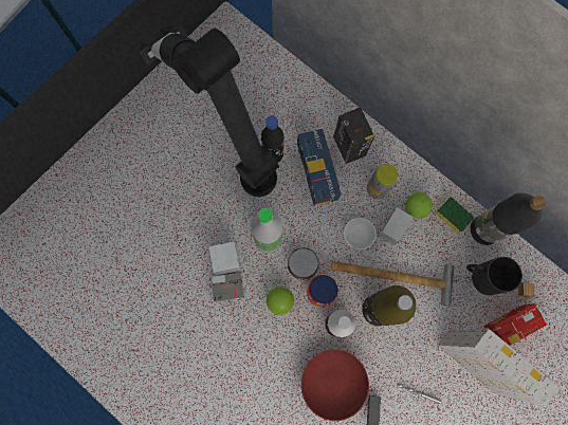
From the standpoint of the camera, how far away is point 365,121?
1.34m

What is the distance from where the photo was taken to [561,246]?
70.08 inches

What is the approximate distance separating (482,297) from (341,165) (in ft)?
1.77

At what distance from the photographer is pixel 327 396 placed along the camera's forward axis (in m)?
1.31

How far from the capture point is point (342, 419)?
1.26 meters

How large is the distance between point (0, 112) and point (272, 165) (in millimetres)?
1620

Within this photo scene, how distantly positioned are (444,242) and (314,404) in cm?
56.6

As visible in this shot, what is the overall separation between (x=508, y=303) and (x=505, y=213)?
12.51 inches

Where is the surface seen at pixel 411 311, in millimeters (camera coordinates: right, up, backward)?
(285, -220, -1120)

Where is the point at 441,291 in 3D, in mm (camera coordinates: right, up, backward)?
(434, -217, -1385)

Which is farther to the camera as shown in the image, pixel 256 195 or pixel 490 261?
pixel 256 195

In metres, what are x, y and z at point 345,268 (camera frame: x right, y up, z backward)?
(0.166, -0.150, -1.373)

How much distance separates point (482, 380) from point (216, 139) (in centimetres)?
97.8

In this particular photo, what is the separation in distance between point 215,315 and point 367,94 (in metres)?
1.04

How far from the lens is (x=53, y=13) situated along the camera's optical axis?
6.921 feet

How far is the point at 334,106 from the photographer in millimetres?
1512

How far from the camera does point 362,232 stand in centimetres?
141.9

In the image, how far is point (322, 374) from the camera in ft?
4.36

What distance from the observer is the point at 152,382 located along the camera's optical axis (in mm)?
1325
